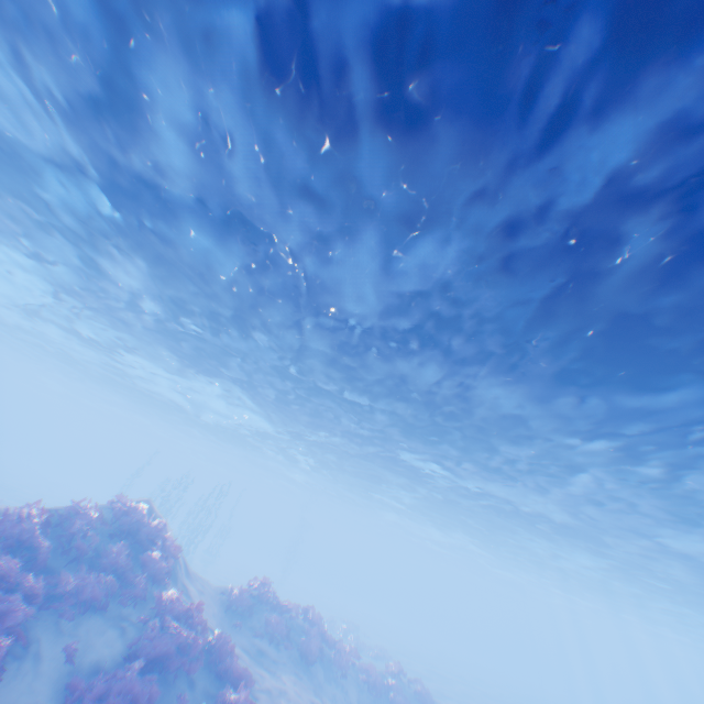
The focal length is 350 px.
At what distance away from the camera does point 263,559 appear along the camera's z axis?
69062mm

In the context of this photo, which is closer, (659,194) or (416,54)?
(416,54)

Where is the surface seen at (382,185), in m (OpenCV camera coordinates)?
(0.68, -3.77, 7.96)

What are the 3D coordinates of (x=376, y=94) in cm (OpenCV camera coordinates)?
(46, -475, 648)

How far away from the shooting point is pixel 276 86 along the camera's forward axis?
7004 mm

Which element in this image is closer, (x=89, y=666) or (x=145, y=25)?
(x=145, y=25)

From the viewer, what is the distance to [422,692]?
1973cm

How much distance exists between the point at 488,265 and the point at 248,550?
82.0 metres

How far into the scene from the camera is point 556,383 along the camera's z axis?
11.6 meters

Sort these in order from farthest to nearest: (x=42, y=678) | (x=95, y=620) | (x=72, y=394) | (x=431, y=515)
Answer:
(x=72, y=394) > (x=431, y=515) > (x=95, y=620) > (x=42, y=678)

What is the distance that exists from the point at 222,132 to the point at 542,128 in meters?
6.85

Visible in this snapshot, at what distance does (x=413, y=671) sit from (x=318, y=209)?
1463 inches

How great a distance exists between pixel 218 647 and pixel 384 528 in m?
59.2

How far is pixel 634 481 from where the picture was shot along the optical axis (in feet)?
50.3

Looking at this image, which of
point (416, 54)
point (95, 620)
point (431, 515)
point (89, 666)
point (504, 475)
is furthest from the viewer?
point (431, 515)

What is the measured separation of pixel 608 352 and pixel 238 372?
1890 centimetres

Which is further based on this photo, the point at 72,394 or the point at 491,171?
the point at 72,394

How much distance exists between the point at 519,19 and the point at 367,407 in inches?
640

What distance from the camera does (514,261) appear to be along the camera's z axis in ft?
27.5

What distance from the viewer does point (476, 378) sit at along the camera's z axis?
1309 centimetres

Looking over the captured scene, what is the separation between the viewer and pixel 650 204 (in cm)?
638

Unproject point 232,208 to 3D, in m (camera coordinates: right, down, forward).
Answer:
(-3.48, -4.19, 10.27)

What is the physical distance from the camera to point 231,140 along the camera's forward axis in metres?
8.39
